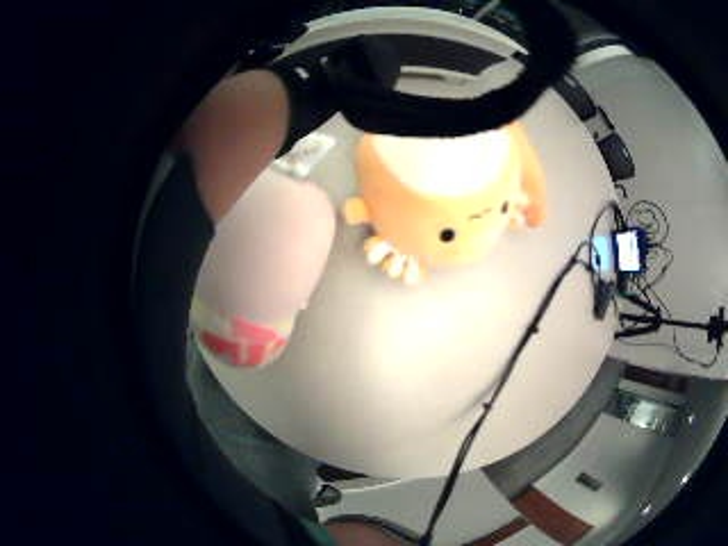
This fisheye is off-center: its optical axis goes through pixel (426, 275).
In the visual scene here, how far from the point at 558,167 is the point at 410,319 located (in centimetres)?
37.9

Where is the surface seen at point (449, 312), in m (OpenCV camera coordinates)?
(0.025, 0.042, 0.204)

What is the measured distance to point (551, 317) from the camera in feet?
0.810

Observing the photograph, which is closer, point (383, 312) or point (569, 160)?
point (383, 312)

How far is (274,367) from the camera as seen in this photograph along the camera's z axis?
0.542 feet

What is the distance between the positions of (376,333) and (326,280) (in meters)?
0.079

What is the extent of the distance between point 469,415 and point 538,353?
0.138 meters

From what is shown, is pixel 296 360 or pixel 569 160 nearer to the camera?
pixel 296 360

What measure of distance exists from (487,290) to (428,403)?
0.161 metres

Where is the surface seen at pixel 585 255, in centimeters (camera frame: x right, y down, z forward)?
(31.4, -3.8, 27.8)

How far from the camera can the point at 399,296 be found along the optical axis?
7.71 inches

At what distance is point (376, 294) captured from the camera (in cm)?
19.1

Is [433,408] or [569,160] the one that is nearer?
[433,408]

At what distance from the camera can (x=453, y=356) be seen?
0.672 ft

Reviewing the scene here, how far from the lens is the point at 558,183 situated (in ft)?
0.838

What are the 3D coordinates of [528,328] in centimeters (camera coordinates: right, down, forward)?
(14.3, 7.5, 22.9)

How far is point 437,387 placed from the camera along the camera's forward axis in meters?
0.202

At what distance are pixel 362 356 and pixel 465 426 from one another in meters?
0.182

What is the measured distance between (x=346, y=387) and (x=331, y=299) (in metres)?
0.107

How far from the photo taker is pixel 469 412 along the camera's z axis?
0.210 m

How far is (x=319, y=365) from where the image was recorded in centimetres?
17.7
